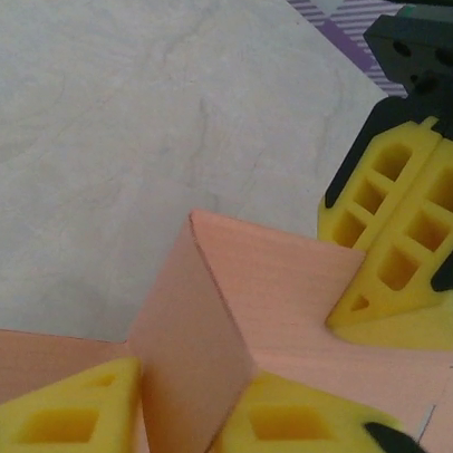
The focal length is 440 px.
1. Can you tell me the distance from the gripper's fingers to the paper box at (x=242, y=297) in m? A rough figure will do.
0.03 m
